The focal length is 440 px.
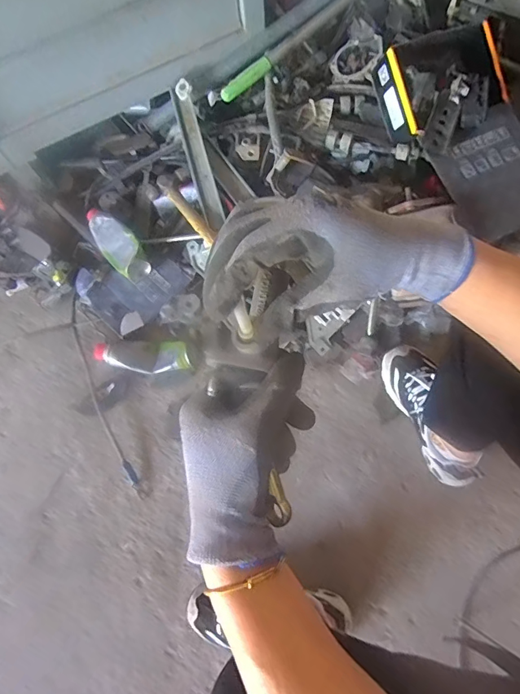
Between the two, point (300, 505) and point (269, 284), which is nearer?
point (269, 284)

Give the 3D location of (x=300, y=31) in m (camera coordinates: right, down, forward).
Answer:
(0.091, -0.710, 0.982)

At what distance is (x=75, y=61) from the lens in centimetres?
84.3

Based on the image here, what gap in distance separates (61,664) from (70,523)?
221 mm

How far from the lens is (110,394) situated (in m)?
0.88

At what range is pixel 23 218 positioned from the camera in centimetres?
100.5

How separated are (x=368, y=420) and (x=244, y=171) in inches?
23.03

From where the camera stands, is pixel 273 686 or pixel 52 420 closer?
pixel 273 686

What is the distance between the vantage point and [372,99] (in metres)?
0.92

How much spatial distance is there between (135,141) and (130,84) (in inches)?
5.02

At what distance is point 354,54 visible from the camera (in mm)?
919

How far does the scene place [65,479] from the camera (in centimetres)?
84.5

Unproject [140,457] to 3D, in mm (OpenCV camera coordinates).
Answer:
(-233, 215, 847)

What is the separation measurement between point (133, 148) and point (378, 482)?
2.959 ft

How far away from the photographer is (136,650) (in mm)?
744

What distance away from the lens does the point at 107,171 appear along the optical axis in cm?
101.6

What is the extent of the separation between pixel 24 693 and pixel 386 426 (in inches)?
30.38

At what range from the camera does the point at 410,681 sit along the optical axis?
36.9cm

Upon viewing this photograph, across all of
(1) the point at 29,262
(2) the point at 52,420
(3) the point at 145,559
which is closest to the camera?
(3) the point at 145,559

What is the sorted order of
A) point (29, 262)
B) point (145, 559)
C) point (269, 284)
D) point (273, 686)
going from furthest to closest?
point (29, 262) → point (145, 559) → point (269, 284) → point (273, 686)

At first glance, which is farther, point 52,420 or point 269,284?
point 52,420

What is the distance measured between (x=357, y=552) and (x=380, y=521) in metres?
0.07

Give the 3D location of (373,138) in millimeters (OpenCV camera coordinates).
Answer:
(237, -436, 914)
